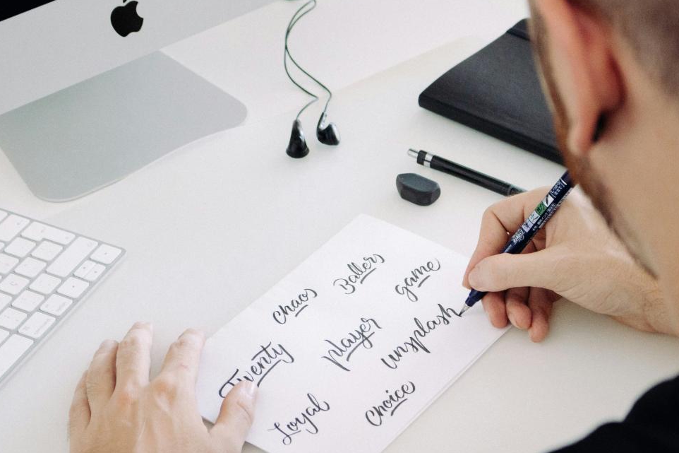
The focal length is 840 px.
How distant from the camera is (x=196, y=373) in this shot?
70 centimetres

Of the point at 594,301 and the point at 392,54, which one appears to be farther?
the point at 392,54

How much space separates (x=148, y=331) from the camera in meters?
0.74

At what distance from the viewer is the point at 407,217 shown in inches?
33.4

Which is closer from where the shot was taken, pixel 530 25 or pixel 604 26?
pixel 604 26

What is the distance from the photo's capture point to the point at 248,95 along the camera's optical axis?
103 centimetres

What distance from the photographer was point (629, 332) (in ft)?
2.39

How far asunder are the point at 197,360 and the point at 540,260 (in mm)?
306

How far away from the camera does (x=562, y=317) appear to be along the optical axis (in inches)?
29.4

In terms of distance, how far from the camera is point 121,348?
0.73m

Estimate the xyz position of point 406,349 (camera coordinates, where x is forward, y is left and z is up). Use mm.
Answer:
(719, -58, -105)

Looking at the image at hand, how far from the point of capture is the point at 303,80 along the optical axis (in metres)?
1.04

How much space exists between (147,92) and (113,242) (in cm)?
24

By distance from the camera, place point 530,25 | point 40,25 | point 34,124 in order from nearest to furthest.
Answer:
point 530,25
point 40,25
point 34,124

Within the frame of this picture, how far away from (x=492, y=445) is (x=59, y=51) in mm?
561

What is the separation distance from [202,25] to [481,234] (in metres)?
0.39

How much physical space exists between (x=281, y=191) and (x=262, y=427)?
0.96ft

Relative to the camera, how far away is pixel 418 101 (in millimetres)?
974

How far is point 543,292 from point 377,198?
20 centimetres

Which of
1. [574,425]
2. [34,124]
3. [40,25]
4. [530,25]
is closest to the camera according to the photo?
[530,25]

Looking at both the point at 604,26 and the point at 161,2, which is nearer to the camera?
the point at 604,26

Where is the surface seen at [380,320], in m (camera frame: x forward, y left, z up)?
(0.74, -0.04, -0.08)

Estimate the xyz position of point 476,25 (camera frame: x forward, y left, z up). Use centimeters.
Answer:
(111, -18, 26)
